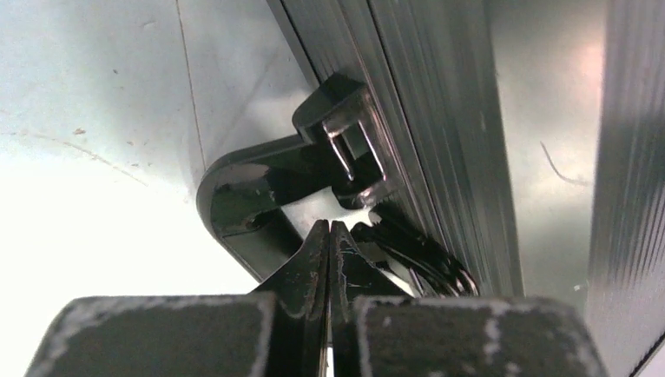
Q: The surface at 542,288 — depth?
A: 9.6 cm
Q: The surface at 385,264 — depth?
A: 15.0 cm
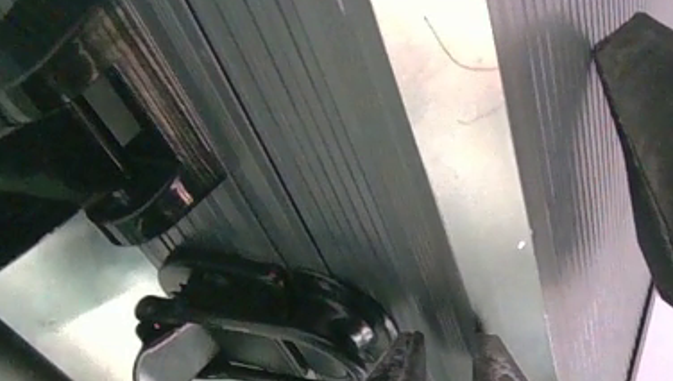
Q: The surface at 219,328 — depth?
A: 16.4 cm
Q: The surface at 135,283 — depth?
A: 18.9 cm
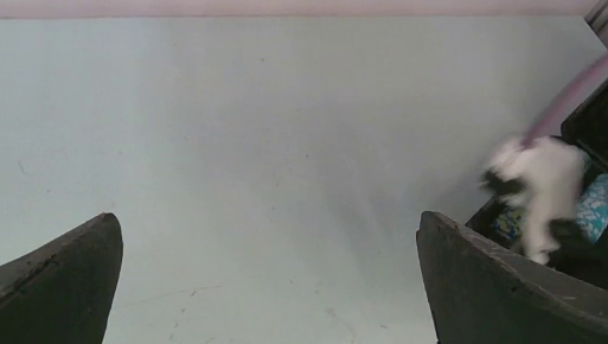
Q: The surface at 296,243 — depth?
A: 54.7 cm
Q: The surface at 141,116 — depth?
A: 58.8 cm
